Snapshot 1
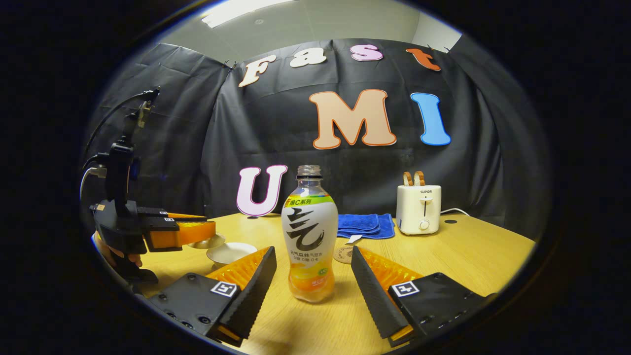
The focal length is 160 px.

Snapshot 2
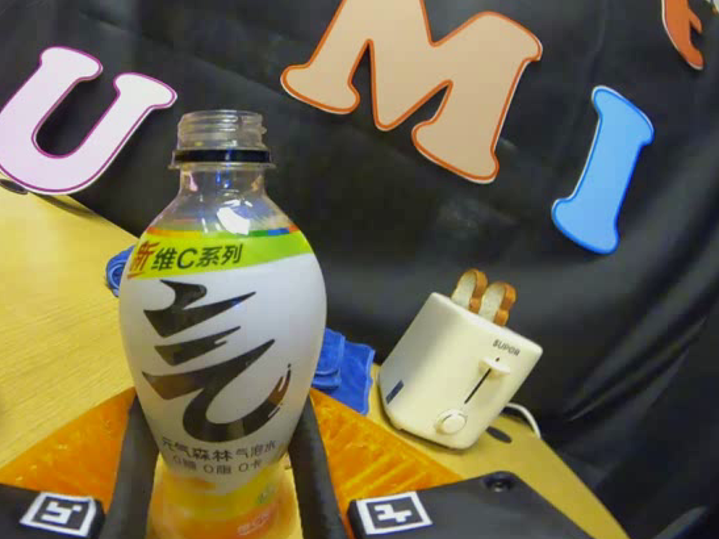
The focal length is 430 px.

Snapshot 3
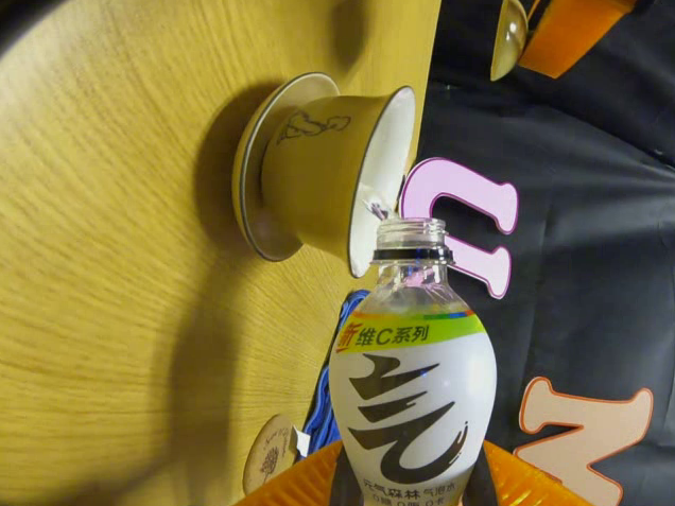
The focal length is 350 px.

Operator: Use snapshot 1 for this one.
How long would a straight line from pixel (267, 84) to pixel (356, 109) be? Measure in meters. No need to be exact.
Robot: 0.61 m or so.
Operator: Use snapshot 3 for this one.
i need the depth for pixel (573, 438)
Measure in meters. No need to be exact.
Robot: It's about 0.46 m away.
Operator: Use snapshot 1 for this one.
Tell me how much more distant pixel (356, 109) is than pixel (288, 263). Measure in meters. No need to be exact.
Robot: Depth difference is 0.37 m.
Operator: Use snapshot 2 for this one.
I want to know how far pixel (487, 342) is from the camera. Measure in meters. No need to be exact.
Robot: I'd estimate 0.48 m.
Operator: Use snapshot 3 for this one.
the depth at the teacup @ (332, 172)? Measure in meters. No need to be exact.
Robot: Its depth is about 0.09 m.
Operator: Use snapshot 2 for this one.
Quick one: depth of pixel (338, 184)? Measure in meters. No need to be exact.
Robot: Somewhere near 0.69 m.
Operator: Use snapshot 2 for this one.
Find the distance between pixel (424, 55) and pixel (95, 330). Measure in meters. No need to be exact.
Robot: Roughly 0.66 m in a straight line.
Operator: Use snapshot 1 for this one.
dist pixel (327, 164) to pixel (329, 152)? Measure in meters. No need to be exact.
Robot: 0.07 m or so.
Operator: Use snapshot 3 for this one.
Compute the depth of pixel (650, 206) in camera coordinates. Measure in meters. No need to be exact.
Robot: It's about 0.67 m away.
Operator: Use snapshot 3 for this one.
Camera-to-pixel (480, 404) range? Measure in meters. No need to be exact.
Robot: Approximately 0.09 m.
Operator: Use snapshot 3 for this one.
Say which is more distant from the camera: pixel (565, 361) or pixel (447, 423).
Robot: My answer is pixel (565, 361).
